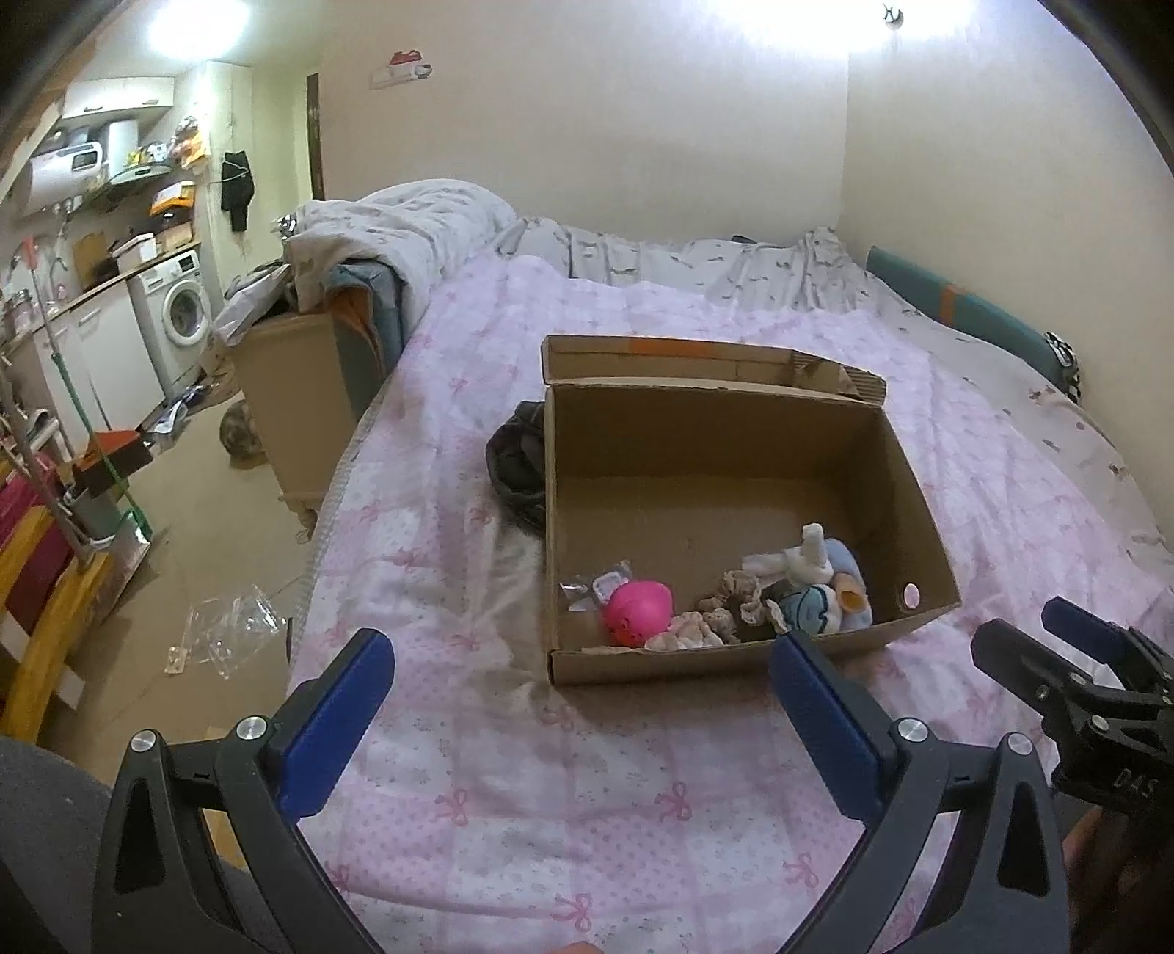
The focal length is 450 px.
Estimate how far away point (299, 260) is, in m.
0.458
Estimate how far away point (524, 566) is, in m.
0.361
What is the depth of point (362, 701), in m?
0.087
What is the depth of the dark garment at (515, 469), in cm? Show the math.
Physical size ≈ 9.7 cm
Endpoints: (515, 411), (516, 516)
Size in the image = sqrt((516 - 515)^2 + (516 - 411)^2) = 105 px
Depth = focal length * physical size / size in the image = 450 * 9.7 / 105 = 41.6 cm
